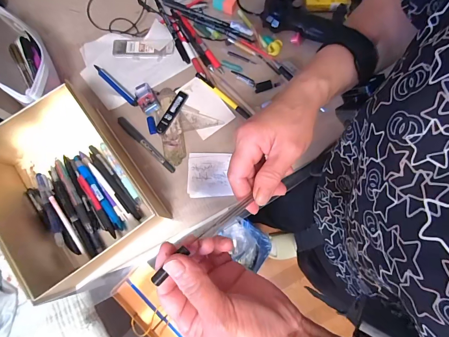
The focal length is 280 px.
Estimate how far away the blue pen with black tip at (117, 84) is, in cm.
50.7
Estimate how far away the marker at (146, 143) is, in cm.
49.0
